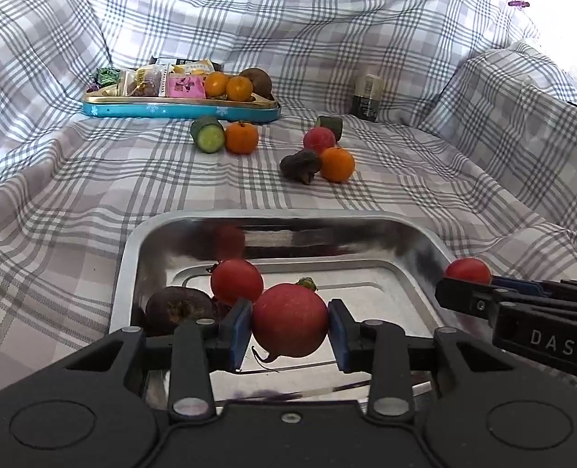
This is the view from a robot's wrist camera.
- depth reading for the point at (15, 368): 4.1 inches
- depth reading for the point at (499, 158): 19.1 inches
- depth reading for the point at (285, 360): 8.1 inches
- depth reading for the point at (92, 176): 11.3 inches
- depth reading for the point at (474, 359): 3.1 inches
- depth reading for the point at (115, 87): 16.7 inches
